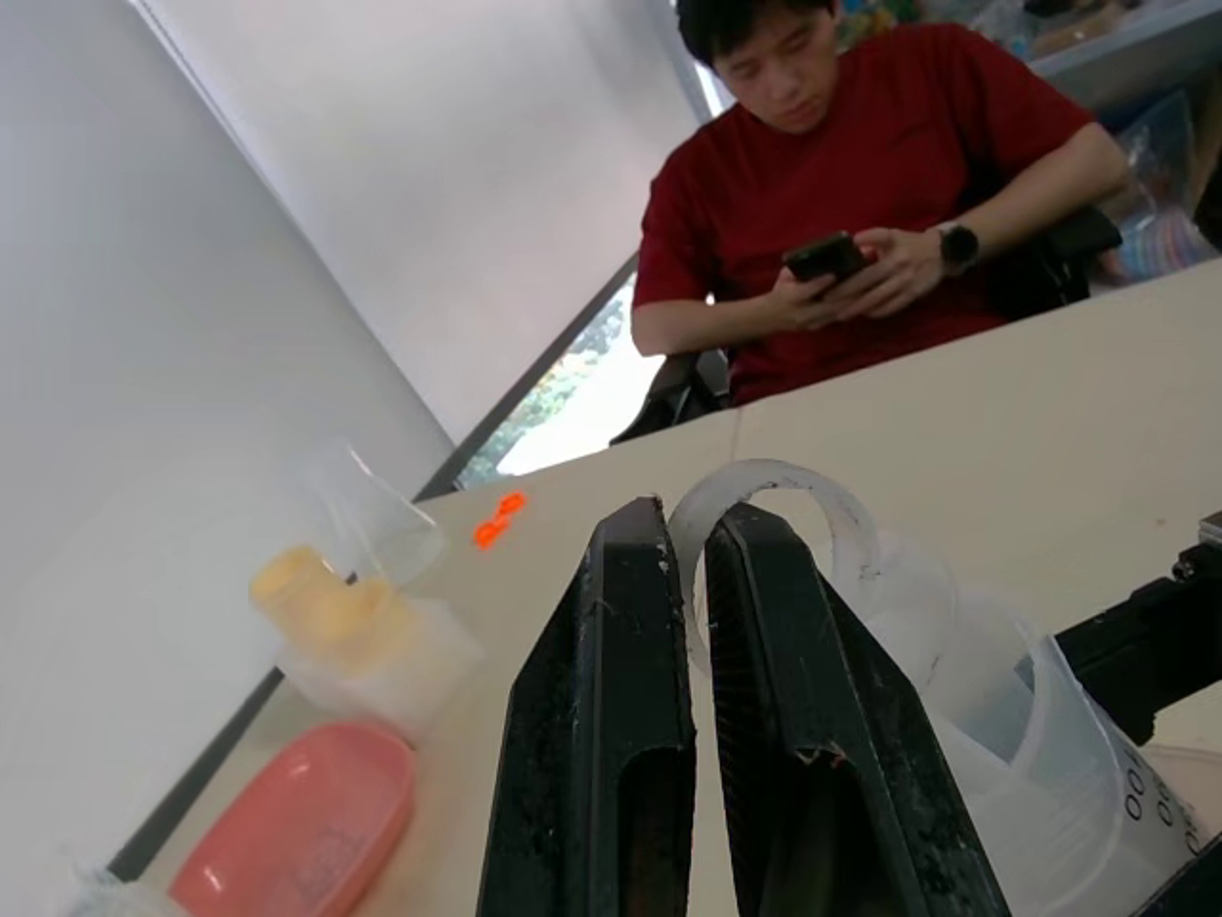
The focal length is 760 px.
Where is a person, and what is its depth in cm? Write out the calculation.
Location: (860, 180)
Endpoints: (652, 181), (1027, 242)
Apparent size = √((1027 - 652)² + (242 - 181)²) = 380 px
Physical size ≈ 51.3 cm
Depth = focal length × physical size / apparent size = 760 × 51.3 / 380 = 102.6 cm
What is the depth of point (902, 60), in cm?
96.4
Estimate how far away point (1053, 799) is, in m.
0.111
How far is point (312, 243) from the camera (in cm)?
92.3
